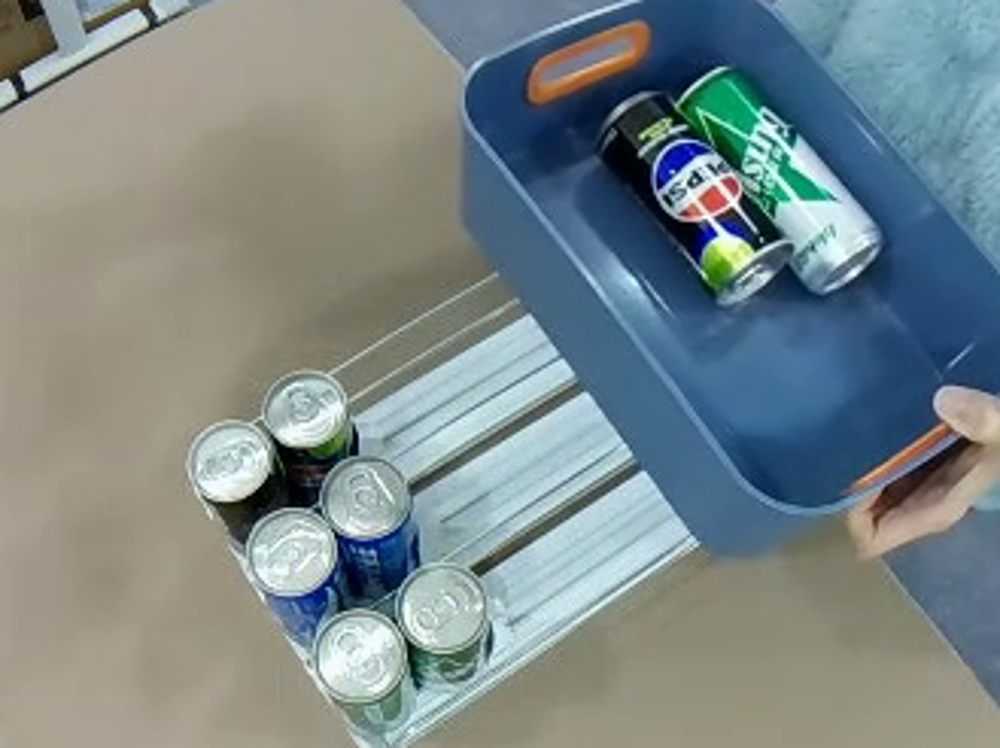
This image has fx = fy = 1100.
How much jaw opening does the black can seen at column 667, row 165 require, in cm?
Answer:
About 4.7 cm across.
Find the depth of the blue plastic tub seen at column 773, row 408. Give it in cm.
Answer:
Roughly 58.0 cm.
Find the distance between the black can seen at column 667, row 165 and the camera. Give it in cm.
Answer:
55.9 cm from the camera.
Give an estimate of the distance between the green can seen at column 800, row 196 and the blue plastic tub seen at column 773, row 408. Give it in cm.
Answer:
It's about 11.5 cm.
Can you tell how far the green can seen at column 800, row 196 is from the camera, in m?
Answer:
I'd estimate 0.565 m.
